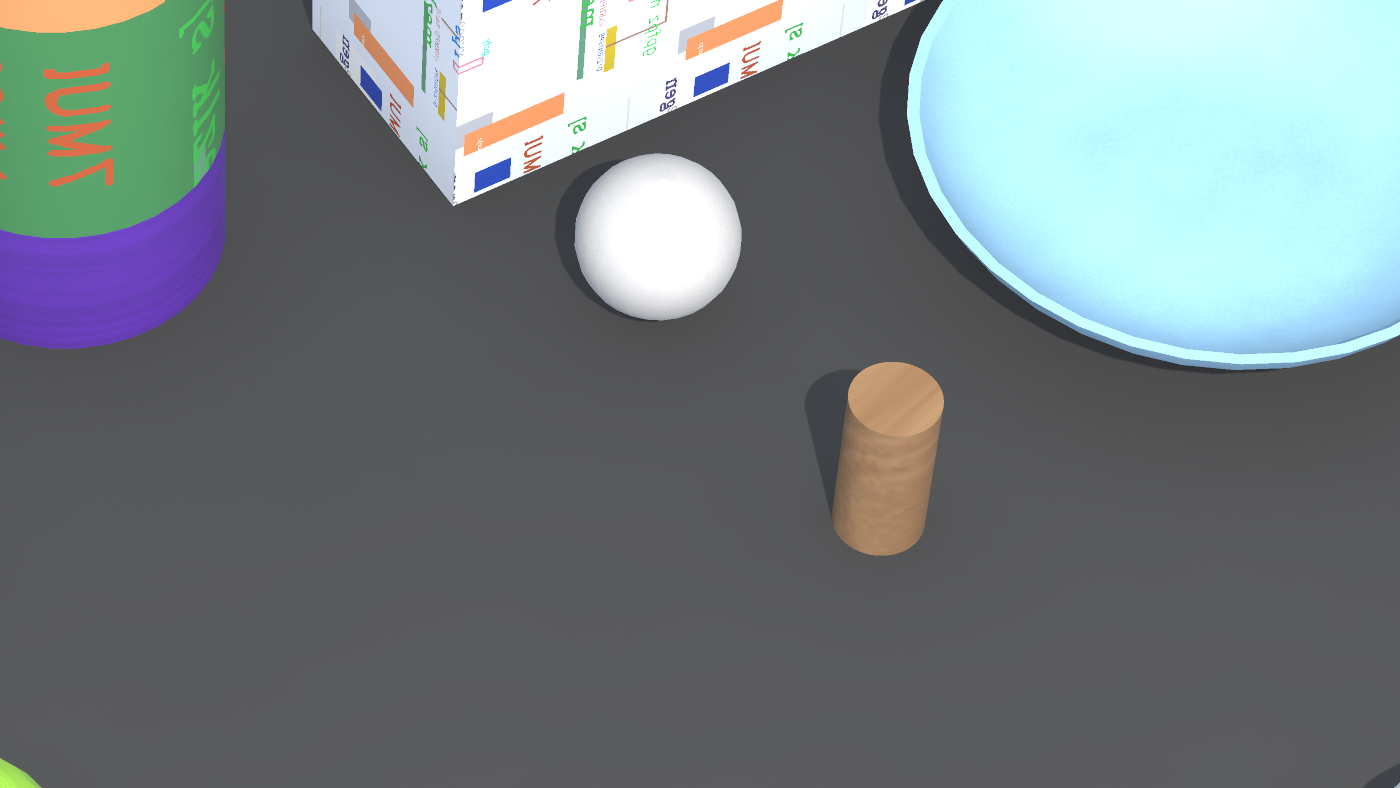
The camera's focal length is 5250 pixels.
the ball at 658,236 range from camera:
1.23 metres
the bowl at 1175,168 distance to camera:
1.30 metres
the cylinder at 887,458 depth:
1.19 metres
